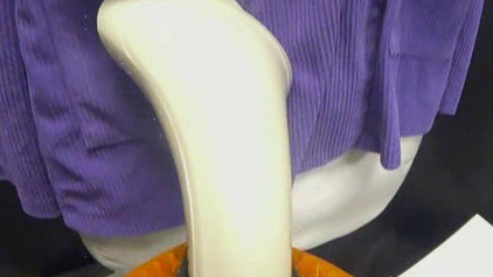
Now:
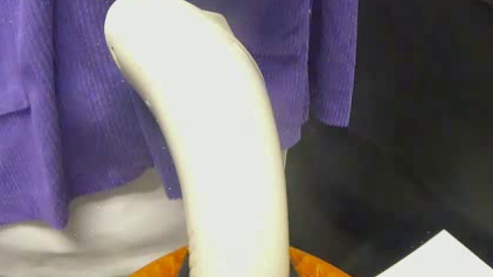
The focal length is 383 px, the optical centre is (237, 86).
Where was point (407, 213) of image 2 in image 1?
[441, 201]
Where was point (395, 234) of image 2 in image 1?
[427, 220]
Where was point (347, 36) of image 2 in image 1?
[469, 48]
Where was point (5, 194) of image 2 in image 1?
hidden
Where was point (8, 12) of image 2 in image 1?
[287, 7]
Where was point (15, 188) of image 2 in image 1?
hidden
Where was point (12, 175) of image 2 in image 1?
hidden
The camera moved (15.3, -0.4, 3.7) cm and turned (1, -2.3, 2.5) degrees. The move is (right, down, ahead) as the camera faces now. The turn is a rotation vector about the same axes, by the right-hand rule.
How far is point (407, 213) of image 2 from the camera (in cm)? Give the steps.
Same point in image 1: (441, 201)
Lens distortion: too large to triangulate
Estimated depth ≈ 65.1 cm
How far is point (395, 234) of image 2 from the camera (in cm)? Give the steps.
Same point in image 1: (427, 220)
Lens distortion: too large to triangulate
Estimated depth ≈ 68.1 cm
